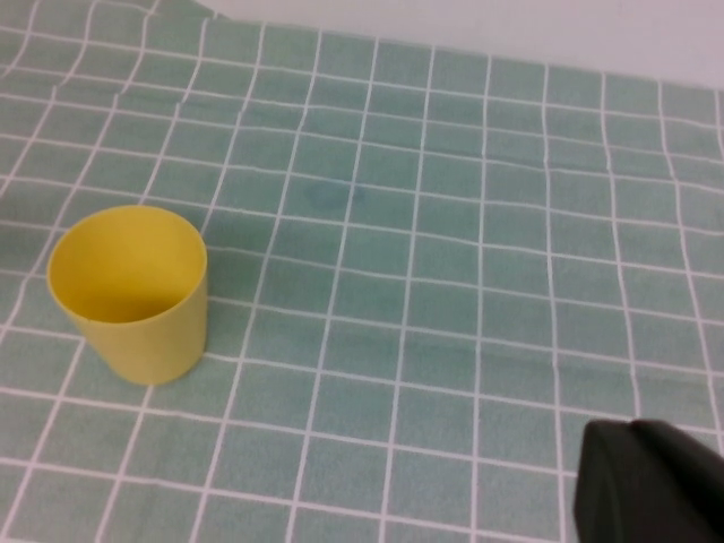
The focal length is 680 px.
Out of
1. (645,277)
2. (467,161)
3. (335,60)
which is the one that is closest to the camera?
(645,277)

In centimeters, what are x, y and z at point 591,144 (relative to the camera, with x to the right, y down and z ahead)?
(19.0, -10.8, 54.9)

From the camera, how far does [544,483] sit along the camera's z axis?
38.6cm

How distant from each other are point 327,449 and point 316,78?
1.046 feet

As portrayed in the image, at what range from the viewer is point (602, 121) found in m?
0.565

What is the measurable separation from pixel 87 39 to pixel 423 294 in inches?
14.09

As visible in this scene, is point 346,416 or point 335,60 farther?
point 335,60

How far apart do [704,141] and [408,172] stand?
0.250 metres

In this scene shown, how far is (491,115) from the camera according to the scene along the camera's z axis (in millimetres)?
559

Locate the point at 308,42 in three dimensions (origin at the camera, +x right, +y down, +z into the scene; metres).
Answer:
(-0.038, -0.202, 0.584)

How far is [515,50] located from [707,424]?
1.122 ft

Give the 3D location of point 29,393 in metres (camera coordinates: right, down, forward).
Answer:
(-0.184, 0.065, 0.393)

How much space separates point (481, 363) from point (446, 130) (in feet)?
0.684

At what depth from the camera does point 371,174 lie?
1.677 ft

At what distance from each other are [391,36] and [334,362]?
0.318 m

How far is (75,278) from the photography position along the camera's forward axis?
0.361 meters

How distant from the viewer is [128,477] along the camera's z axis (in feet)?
1.209

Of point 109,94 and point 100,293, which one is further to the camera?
point 109,94

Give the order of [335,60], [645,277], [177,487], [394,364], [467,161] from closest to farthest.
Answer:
1. [177,487]
2. [394,364]
3. [645,277]
4. [467,161]
5. [335,60]

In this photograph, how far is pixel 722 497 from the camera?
0.284 ft

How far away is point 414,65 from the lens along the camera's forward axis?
0.582 m

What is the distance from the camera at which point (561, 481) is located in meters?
0.387
